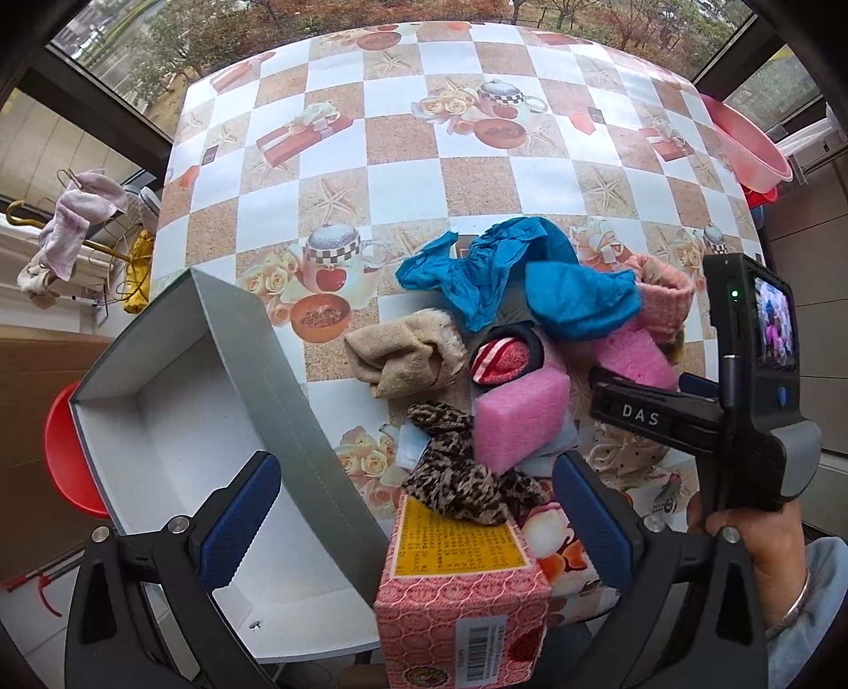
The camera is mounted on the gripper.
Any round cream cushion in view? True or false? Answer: False
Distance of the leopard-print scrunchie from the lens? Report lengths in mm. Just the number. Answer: 173
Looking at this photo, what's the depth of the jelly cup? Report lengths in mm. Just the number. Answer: No jelly cup visible
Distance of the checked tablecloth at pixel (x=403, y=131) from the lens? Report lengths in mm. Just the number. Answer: 256
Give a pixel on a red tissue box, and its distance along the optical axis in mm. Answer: (x=460, y=599), 111 mm
